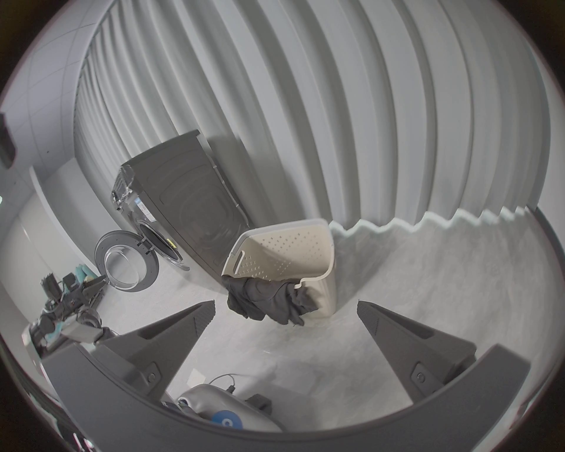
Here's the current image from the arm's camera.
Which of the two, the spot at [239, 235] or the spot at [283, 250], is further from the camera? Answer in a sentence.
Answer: That would be the spot at [239, 235].
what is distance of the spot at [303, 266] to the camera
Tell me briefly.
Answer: About 75 cm from the camera.
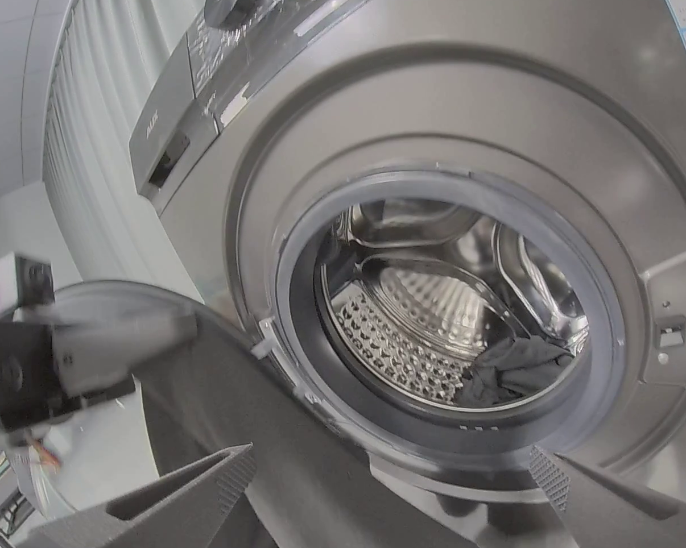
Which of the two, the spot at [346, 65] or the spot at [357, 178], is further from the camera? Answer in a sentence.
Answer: That would be the spot at [357, 178].
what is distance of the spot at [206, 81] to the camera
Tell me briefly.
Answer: About 22 cm from the camera.
